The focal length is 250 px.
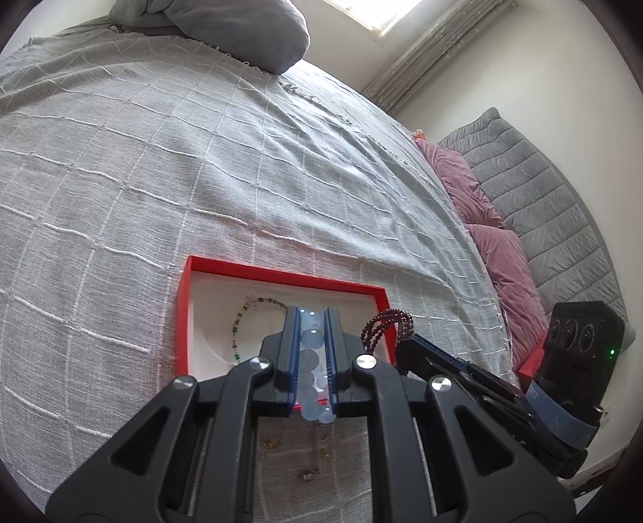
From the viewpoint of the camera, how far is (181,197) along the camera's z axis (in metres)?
0.215

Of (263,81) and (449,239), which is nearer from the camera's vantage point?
(263,81)

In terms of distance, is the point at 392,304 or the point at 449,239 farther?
the point at 449,239

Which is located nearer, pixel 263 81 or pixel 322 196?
pixel 322 196

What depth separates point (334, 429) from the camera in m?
0.178

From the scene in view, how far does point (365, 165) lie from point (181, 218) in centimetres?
44.7

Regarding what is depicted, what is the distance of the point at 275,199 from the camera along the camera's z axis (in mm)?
291

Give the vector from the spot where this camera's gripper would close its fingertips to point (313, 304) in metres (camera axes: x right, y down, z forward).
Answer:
(0.002, 0.005, 0.060)

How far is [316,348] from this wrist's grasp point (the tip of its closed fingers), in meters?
0.021

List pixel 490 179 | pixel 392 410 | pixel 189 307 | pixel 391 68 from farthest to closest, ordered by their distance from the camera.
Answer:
pixel 391 68
pixel 490 179
pixel 189 307
pixel 392 410

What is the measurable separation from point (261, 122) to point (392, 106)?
7.261 feet

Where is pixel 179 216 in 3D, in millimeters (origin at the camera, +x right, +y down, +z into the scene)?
(-121, -34, 203)

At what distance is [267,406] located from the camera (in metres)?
0.066

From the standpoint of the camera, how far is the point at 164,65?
304 mm

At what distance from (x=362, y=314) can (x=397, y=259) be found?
0.555 ft

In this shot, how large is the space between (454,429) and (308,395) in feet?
0.239

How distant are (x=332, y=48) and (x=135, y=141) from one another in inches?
84.98

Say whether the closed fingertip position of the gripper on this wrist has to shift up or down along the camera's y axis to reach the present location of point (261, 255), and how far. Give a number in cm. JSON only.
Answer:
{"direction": "up", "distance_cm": 3.3}

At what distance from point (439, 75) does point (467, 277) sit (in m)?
2.324

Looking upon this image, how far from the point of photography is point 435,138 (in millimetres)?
1735

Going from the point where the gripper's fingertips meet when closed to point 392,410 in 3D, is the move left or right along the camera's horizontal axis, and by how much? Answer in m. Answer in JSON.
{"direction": "right", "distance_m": 0.023}

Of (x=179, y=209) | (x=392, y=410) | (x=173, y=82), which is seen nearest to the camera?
(x=392, y=410)

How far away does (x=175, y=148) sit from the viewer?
234mm

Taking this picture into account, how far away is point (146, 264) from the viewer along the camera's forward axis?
0.164 meters

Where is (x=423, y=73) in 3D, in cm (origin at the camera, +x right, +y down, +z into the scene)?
(107.6, -172.1, 171.8)

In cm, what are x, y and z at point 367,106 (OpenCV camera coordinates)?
(28.9, -74.9, 107.8)

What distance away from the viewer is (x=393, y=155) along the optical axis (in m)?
0.769
